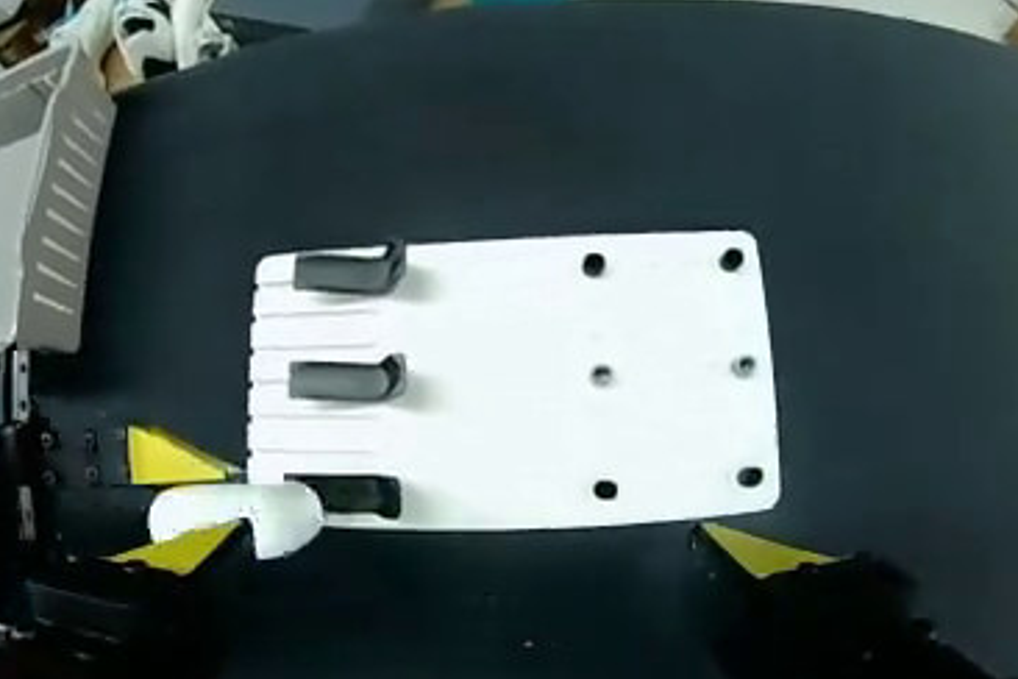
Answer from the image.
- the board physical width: 15.8 cm
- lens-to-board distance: 30.8 cm
